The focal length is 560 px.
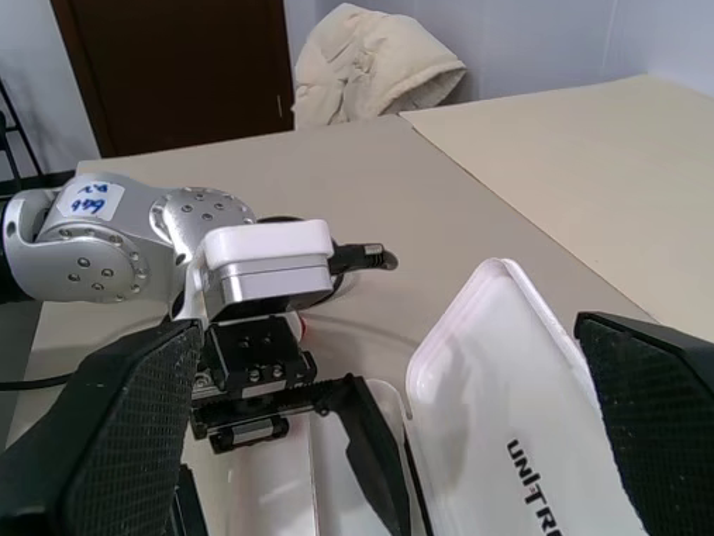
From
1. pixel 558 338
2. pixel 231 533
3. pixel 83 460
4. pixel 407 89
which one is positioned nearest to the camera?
pixel 83 460

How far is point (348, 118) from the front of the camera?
44.62 inches

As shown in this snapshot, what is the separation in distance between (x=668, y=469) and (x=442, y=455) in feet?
0.558

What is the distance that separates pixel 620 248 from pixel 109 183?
0.349 m

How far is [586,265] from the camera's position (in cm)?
39.9

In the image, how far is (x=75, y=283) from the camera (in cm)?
26.7

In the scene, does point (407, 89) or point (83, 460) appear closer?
point (83, 460)

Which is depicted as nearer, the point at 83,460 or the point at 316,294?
the point at 83,460

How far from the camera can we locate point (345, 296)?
0.378 m

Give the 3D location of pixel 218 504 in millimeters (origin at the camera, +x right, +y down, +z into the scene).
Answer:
(-65, 112, 255)

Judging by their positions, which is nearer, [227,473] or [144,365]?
[144,365]

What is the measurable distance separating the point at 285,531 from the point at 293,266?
12.6 centimetres

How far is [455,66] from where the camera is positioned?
1016 millimetres

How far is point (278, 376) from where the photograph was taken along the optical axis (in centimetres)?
22.7

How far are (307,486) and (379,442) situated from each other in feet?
0.176

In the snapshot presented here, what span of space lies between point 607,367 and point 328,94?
109.7 centimetres

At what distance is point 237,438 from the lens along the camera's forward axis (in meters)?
0.245

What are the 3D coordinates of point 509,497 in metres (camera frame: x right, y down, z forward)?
(0.054, 0.081, 0.193)

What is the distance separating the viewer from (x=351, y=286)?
0.387 m

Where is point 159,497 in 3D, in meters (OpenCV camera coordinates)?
(-0.028, 0.032, 0.076)

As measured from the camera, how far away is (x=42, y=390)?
0.306 meters

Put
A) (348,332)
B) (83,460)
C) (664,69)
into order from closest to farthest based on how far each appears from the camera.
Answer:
(83,460) → (348,332) → (664,69)

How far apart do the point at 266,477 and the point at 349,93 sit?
954 millimetres
